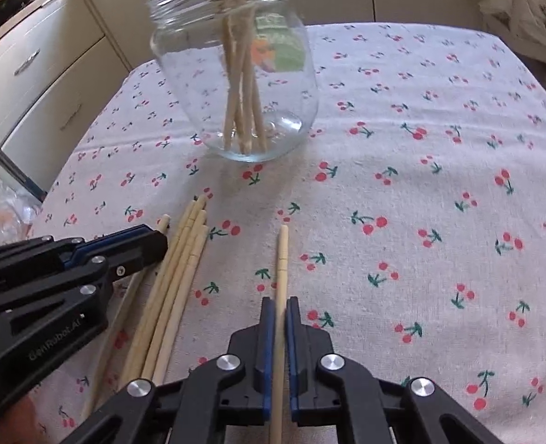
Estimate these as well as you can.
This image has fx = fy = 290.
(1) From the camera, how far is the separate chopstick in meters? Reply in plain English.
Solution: The separate chopstick lies at roughly 0.141 m from the camera.
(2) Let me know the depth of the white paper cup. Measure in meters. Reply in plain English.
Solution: No white paper cup in view, so I can't say.
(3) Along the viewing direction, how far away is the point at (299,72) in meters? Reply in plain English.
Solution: The distance between the lens and the point at (299,72) is 0.154 m.
